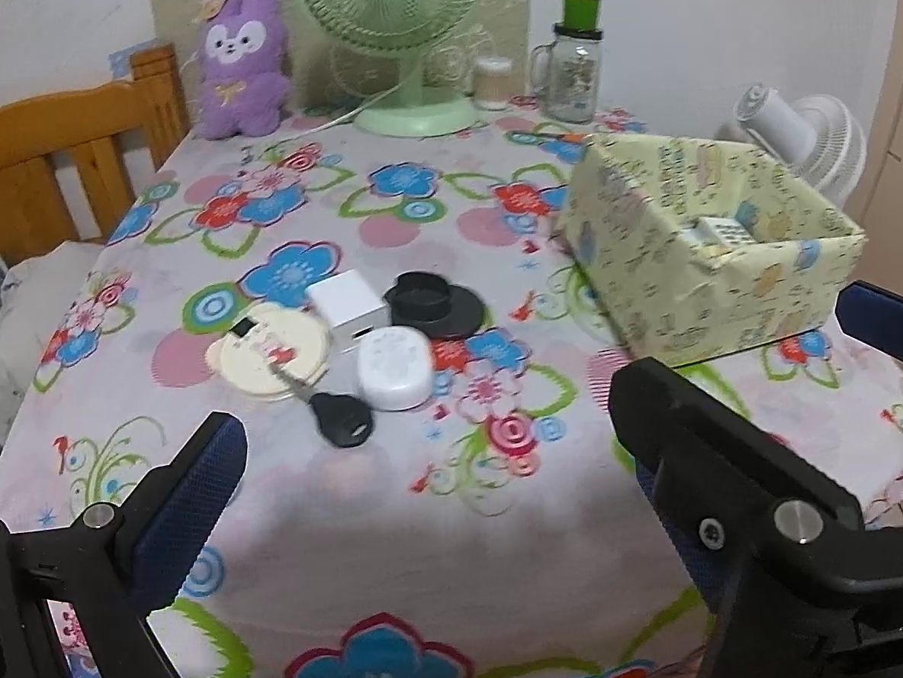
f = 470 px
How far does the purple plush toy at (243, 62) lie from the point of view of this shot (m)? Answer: Its depth is about 0.538 meters.
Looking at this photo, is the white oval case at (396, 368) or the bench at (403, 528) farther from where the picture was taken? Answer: The white oval case, I'd say.
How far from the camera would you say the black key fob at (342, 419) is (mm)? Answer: Roughly 243 millimeters from the viewpoint.
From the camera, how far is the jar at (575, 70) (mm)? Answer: Somewhere near 582 millimeters.
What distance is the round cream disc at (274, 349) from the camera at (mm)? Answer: 282 millimeters, roughly.
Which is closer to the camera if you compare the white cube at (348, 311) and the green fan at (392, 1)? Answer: The white cube.
